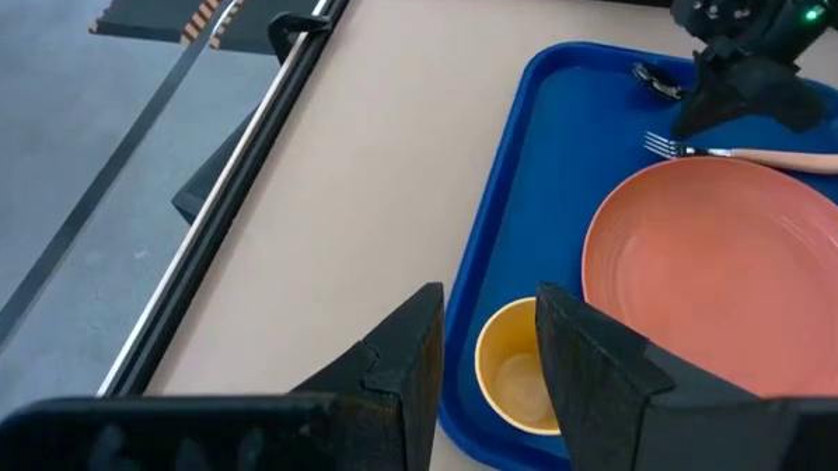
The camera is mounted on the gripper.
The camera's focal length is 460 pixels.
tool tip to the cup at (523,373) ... 28.4 cm.
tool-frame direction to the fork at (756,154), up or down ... Down.
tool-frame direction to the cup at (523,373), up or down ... Down.
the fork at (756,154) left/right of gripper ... Right.
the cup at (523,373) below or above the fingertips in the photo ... Below.
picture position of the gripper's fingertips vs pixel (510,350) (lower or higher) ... Higher.
